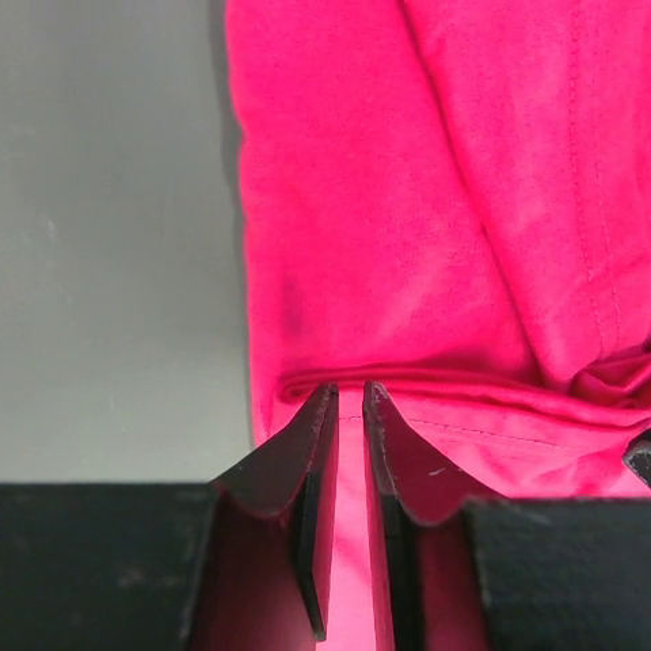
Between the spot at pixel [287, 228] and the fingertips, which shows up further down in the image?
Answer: The fingertips.
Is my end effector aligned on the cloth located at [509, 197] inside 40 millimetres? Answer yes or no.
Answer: No.
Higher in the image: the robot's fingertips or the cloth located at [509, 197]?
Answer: The cloth located at [509, 197].
